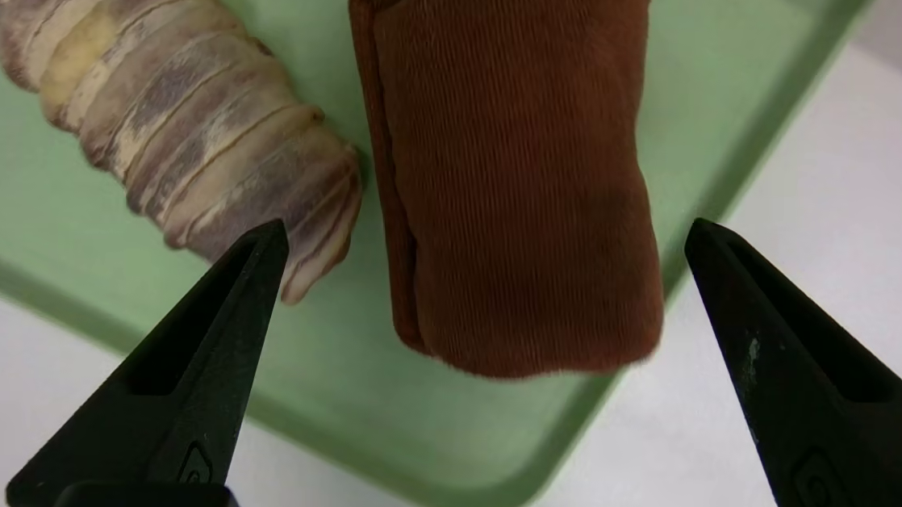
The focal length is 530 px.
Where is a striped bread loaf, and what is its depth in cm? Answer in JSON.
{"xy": [162, 102], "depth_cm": 14.7}
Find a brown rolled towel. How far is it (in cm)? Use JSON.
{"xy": [515, 165], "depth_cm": 12.6}
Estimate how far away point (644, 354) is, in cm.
13.8
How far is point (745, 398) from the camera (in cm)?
9.4
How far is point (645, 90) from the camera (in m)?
0.180
